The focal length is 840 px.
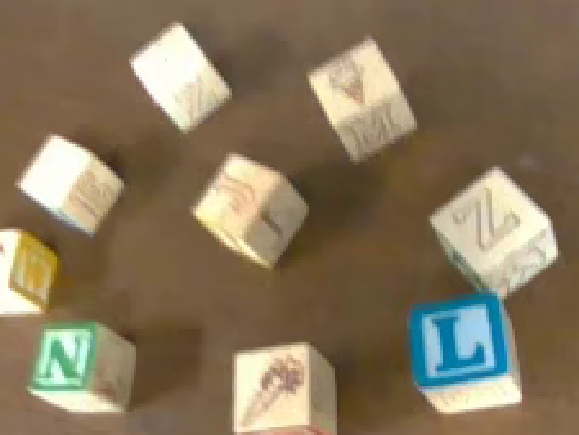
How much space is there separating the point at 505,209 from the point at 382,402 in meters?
0.084

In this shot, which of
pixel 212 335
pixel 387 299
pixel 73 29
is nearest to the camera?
pixel 387 299

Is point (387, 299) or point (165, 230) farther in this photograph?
point (165, 230)

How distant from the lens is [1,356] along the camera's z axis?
1.293ft

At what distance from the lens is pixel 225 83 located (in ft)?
1.336

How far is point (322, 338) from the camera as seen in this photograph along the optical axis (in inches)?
13.12

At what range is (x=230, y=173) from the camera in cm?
35.0

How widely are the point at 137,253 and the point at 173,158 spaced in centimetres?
5.2

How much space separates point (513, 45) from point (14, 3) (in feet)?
1.033

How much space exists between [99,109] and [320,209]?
15.3cm

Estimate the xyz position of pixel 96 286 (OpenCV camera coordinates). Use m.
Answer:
(-0.092, 0.033, 0.391)

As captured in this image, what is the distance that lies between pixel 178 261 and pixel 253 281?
41 millimetres

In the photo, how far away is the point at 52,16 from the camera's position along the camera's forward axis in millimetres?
503

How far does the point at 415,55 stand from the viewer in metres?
0.383

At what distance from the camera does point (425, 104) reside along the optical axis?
368mm

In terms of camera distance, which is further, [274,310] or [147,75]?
[147,75]

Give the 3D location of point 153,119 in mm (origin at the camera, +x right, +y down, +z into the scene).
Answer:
(-70, -49, 429)

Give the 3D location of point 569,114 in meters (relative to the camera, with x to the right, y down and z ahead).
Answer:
(0.110, -0.040, 0.339)

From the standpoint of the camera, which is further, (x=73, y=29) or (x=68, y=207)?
(x=73, y=29)

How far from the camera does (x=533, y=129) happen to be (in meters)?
0.342

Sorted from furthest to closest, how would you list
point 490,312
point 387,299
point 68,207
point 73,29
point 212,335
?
1. point 73,29
2. point 68,207
3. point 212,335
4. point 387,299
5. point 490,312

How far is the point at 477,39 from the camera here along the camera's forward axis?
37.4 centimetres

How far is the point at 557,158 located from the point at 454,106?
5.1 centimetres
